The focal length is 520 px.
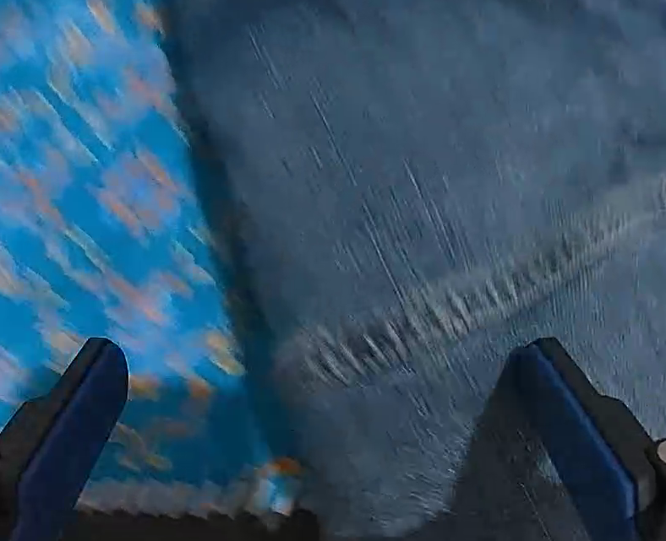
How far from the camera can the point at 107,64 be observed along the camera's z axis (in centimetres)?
18.4

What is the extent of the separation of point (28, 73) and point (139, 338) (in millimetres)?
114

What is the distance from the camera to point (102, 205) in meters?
0.180

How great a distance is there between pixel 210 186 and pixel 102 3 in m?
0.090

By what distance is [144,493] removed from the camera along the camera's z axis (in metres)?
0.158

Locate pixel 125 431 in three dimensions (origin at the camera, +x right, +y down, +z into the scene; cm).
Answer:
(-7.0, 5.7, 16.2)

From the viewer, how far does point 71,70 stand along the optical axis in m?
0.178

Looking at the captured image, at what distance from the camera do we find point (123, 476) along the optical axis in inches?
6.20

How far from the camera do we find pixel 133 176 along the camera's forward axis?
7.35 inches

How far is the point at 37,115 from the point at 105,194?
4.5 centimetres

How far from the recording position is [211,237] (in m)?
0.191

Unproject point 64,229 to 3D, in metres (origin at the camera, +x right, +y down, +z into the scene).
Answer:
(-0.099, -0.013, 0.173)

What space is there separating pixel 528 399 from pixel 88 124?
0.593 feet

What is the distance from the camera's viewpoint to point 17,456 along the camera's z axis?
0.069 metres

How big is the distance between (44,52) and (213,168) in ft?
0.283

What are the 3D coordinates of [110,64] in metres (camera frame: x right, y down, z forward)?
(-0.090, -0.081, 0.184)

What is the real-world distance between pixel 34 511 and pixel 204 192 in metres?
0.146

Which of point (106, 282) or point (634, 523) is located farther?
point (106, 282)

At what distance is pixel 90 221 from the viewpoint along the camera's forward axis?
177 mm
